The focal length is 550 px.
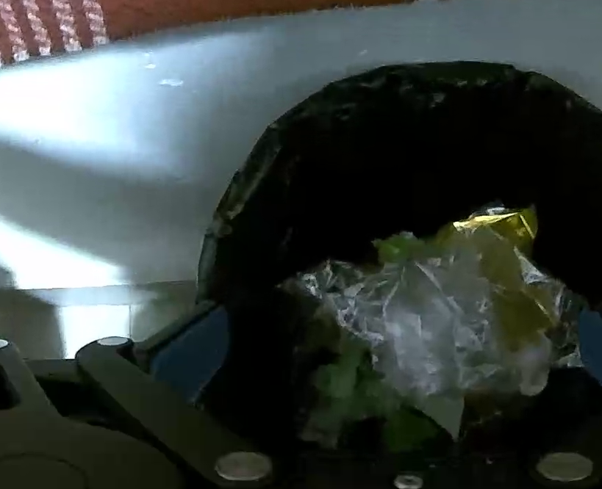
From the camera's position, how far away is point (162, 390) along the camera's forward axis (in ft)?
0.286

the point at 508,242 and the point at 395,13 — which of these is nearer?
the point at 395,13

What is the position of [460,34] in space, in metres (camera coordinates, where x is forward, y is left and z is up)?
(0.282, -0.087, 0.118)

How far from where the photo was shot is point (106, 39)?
0.201m

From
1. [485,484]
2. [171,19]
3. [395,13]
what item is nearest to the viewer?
[485,484]

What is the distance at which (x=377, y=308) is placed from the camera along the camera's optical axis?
334 millimetres

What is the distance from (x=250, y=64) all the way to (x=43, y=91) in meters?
0.138

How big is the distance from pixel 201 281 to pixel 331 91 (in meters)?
0.128

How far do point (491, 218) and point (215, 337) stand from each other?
30.3 cm

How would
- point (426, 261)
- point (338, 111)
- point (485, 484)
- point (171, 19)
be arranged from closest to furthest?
1. point (485, 484)
2. point (171, 19)
3. point (338, 111)
4. point (426, 261)

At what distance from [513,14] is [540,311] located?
0.184 meters

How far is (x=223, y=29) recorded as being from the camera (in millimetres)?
276

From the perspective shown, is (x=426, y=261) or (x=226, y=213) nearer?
(x=226, y=213)

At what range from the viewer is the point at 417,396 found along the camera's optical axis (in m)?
0.335

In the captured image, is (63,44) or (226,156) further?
(226,156)

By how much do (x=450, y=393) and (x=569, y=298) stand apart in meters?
0.097

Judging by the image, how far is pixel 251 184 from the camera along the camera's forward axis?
0.961 ft

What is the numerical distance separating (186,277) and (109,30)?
0.475 m

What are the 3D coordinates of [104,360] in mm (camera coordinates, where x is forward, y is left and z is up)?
(99, 38, -23)

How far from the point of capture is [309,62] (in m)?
0.303

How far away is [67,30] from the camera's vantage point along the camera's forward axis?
19.1cm

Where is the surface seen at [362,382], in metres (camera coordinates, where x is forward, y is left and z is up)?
(0.368, -0.039, -0.095)

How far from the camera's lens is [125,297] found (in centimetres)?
70.7
